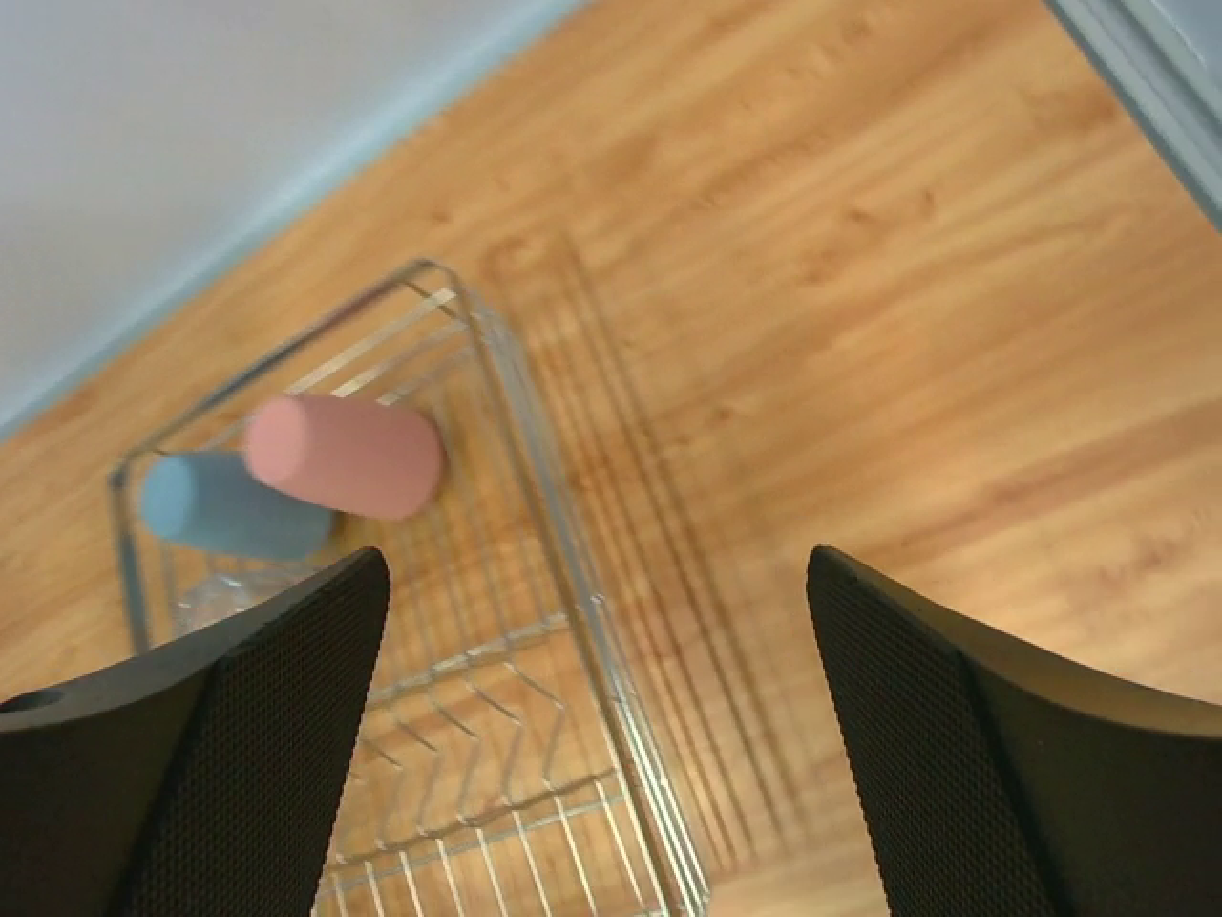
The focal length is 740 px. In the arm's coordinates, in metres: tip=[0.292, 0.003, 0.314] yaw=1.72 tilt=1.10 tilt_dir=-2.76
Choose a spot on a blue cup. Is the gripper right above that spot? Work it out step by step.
Blue cup: pixel (220, 507)
Where the gripper would land: (821, 580)
Error right in the image ≈ -0.341 m
Error up in the image ≈ 0.046 m
Image right, in the arm's axes = (cos(yaw), sin(yaw)) = (cos(1.72), sin(1.72)) = (-0.149, 0.989)
Image up, in the arm's axes = (-sin(yaw), cos(yaw)) = (-0.989, -0.149)
Move = error right × image right + error up × image up = -0.341 × (-0.149, 0.989) + 0.046 × (-0.989, -0.149) = (0.005, -0.344) m
Goal = tip + move = (0.292, 0.003) + (0.005, -0.344) = (0.297, -0.341) m
Length of the move = √(0.005² + (-0.344)²) = 0.344 m
Lined up (within 0.02 m)? 0.344 ≥ 0.02, so no
